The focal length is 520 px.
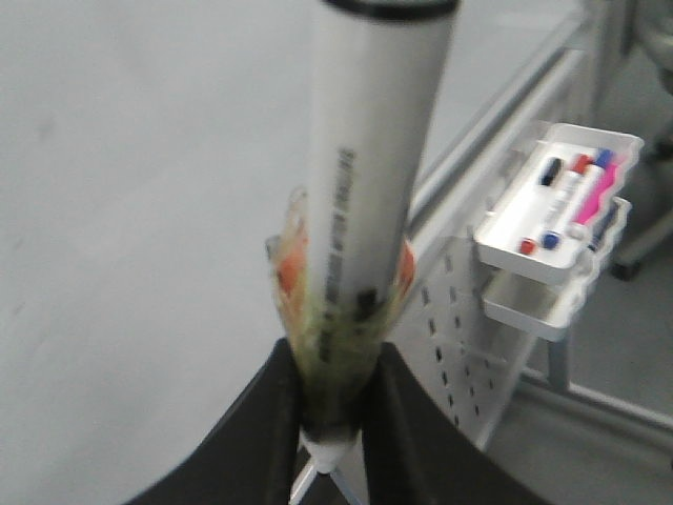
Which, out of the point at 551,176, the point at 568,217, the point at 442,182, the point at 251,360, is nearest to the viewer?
the point at 251,360

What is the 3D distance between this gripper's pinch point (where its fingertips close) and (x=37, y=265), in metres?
0.116

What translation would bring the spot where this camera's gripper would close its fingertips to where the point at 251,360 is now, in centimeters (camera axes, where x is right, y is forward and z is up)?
(-4.4, 15.3, -3.4)

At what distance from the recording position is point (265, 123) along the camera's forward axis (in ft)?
0.774

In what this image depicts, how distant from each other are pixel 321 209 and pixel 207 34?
0.161m

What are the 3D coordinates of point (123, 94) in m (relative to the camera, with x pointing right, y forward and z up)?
(-0.074, 0.181, 0.048)

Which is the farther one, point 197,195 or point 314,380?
point 197,195

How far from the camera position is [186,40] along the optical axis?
194mm

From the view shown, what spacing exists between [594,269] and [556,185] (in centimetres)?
9.2

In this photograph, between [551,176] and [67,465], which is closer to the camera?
[67,465]

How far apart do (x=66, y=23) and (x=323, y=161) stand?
141 mm

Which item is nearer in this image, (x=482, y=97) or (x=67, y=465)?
(x=67, y=465)

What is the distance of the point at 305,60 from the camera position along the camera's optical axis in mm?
245

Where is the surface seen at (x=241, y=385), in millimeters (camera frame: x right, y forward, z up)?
(-49, 267, -79)

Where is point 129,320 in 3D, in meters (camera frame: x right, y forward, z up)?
(-0.081, 0.205, -0.035)

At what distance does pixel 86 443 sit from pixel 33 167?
0.359 ft

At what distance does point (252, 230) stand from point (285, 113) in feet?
0.189

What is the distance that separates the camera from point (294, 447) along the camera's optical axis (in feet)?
0.278

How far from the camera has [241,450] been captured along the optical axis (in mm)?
72

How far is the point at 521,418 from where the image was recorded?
3.415ft

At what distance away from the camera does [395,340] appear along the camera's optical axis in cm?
39.6

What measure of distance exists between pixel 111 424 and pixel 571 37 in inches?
21.43

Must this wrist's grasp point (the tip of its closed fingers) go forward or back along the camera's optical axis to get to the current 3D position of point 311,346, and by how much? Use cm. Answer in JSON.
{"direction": "back", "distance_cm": 3.0}

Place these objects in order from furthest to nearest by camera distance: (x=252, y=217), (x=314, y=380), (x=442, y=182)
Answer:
(x=442, y=182)
(x=252, y=217)
(x=314, y=380)

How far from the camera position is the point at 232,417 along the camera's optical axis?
0.266ft

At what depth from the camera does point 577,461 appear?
0.962m

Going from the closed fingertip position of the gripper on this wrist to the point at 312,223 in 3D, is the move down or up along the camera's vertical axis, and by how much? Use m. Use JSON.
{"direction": "up", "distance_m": 0.034}
